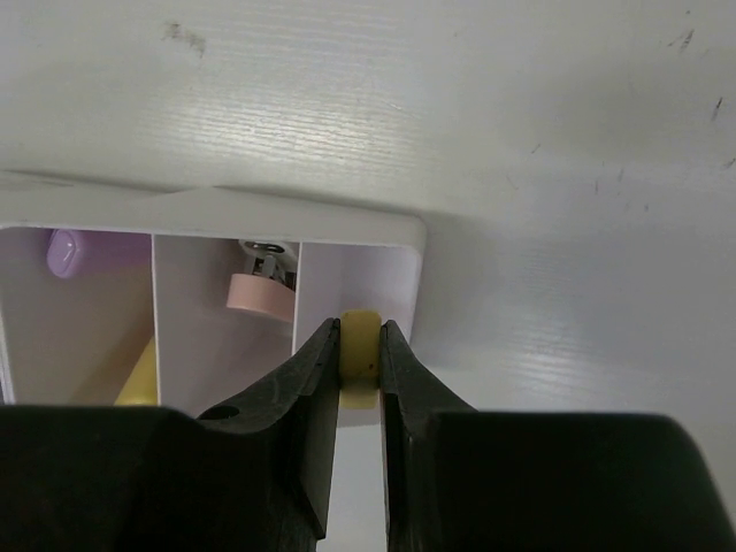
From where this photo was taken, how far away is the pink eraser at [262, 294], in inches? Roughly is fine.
The estimated depth of the pink eraser at [262, 294] from the camera is 8 inches.
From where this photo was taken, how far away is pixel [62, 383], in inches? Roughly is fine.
The estimated depth of pixel [62, 383] from the camera is 7 inches.
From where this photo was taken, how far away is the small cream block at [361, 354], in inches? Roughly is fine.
The estimated depth of the small cream block at [361, 354] from the camera is 5 inches.
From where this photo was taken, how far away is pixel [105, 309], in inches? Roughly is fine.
The estimated depth of pixel [105, 309] from the camera is 8 inches.
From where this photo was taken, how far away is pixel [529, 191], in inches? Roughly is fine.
The estimated depth of pixel [529, 191] from the camera is 10 inches.
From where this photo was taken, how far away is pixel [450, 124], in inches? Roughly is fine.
The estimated depth of pixel [450, 124] from the camera is 10 inches.
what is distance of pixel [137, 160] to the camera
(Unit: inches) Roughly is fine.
The camera is separated from pixel [137, 160] by 11 inches.
